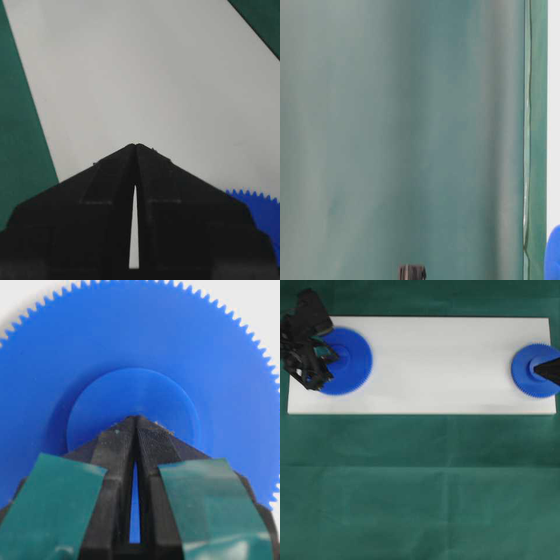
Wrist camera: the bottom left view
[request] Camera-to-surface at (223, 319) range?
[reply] ~0.160 m
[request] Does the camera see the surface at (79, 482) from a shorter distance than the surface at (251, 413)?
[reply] yes
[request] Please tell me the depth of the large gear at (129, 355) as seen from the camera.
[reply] ~0.159 m
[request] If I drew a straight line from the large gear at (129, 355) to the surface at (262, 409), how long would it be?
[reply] ~0.062 m
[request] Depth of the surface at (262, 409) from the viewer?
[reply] ~0.163 m
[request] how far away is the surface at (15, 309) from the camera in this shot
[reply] ~0.144 m
